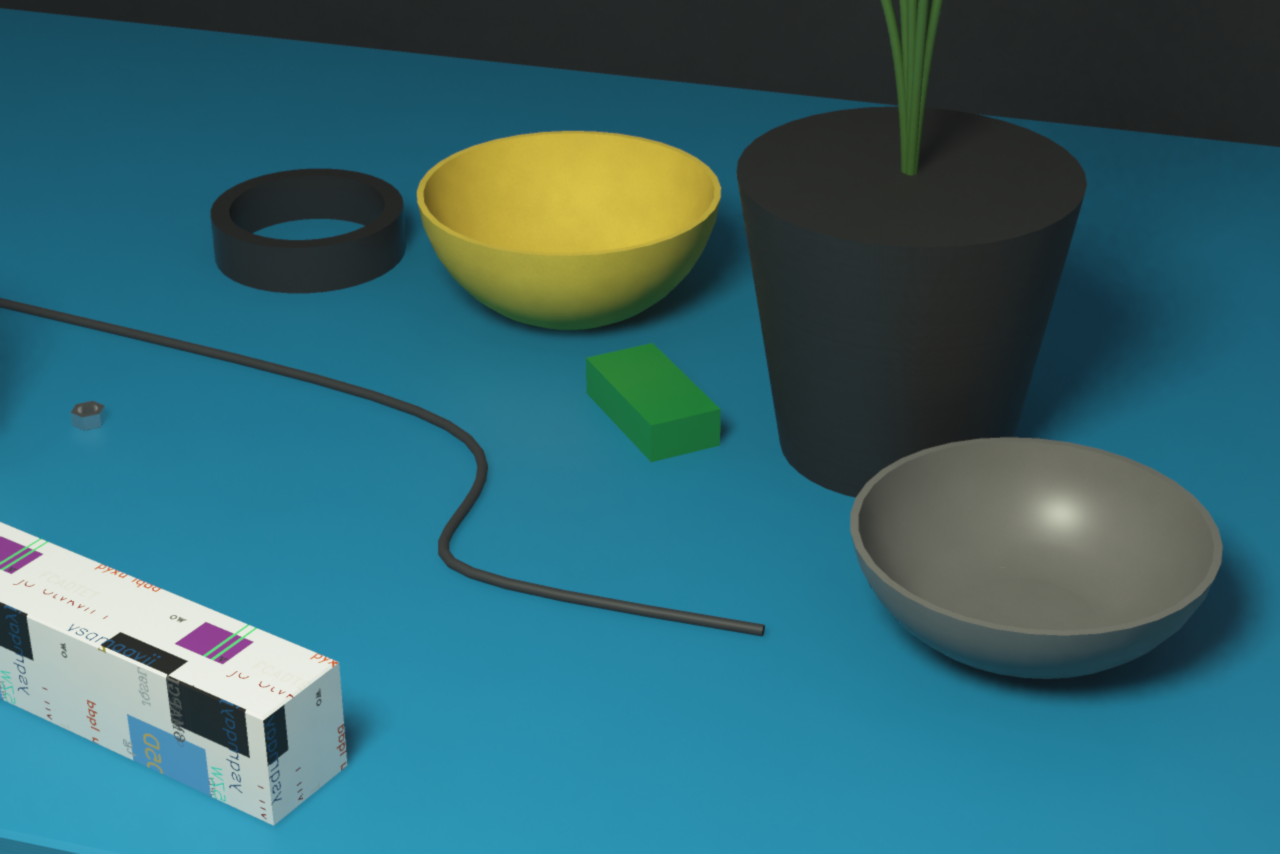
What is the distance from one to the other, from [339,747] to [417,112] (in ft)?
1.949

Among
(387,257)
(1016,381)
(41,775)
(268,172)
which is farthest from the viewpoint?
(268,172)

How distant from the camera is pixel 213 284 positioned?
1.126m

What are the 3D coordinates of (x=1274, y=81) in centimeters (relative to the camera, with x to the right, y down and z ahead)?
(34.0, -18.5, 125.2)

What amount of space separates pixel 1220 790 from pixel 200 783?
345 mm

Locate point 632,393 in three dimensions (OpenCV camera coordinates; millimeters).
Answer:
(-3, -14, 994)

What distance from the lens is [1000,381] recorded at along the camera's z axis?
3.037 ft

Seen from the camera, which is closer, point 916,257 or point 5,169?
point 916,257

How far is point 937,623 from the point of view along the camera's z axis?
0.812m

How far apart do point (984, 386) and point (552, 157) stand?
308 millimetres

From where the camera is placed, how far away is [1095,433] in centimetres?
100.0

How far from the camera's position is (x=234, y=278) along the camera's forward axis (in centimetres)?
112.8

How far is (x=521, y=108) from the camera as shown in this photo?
1319 mm

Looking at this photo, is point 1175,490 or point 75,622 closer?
point 75,622

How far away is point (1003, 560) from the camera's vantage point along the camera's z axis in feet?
2.966

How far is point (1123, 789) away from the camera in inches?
31.13

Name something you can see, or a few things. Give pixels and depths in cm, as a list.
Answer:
- bowl (1034,554): 90.5 cm

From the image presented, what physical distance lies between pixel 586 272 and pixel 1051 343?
0.219 m
